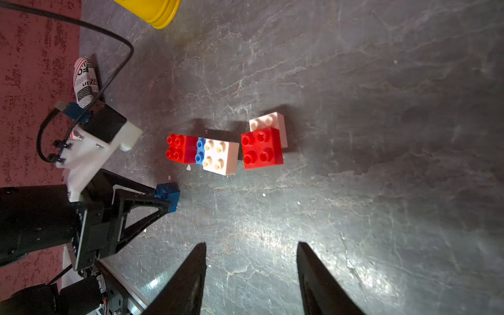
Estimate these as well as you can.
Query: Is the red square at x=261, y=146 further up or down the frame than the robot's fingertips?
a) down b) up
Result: b)
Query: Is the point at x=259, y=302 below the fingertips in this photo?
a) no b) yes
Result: b)
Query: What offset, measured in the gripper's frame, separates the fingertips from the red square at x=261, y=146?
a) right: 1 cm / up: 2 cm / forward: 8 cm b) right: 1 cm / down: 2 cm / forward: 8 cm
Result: a)
